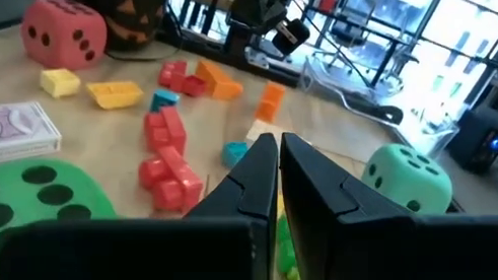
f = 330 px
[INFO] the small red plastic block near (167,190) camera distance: 295 millimetres.
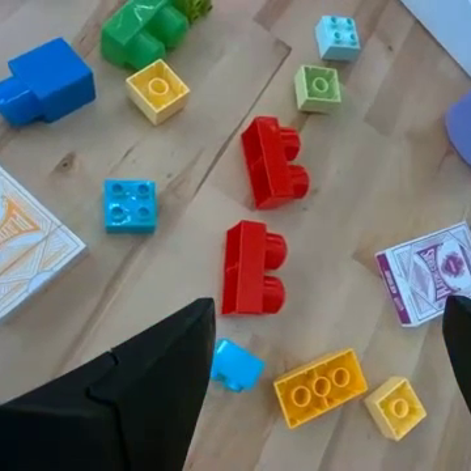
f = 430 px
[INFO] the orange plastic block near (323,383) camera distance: 299 millimetres.
